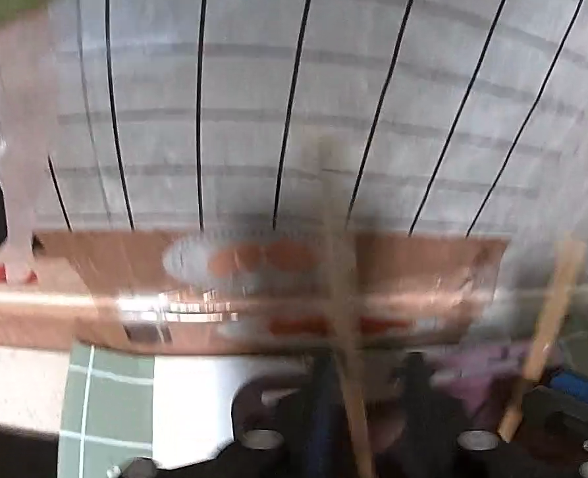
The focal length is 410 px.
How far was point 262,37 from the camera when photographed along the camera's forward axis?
0.15 meters

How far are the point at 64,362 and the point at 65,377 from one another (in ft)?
0.04

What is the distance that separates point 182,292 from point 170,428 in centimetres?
9.4

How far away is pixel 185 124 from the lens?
17.3 cm

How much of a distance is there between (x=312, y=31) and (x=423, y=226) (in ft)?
0.43

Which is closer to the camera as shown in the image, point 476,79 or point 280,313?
point 476,79

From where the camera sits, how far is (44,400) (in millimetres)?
244

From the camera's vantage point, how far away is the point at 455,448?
0.235 feet

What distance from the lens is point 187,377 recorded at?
27.2cm

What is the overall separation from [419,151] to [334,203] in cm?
5.2

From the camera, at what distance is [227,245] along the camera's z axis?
22.9 cm

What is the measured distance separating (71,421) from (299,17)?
0.27m

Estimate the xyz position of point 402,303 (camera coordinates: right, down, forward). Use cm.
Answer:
(7.5, 4.5, 27.1)

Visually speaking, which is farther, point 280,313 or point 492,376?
point 280,313

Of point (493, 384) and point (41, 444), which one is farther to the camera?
point (41, 444)

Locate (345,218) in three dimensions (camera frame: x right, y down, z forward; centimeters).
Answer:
(2.8, -1.1, 22.2)

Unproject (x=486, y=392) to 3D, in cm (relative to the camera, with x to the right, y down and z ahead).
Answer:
(9.7, 8.0, 18.2)

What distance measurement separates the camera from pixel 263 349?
283 mm

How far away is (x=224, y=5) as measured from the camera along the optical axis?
0.14m

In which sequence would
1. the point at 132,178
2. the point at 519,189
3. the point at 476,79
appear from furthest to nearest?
the point at 519,189
the point at 132,178
the point at 476,79

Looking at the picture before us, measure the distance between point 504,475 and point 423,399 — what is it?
3.4 centimetres

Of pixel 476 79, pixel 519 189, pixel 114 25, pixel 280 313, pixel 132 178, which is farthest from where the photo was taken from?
pixel 280 313

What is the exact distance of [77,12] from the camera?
0.13 metres
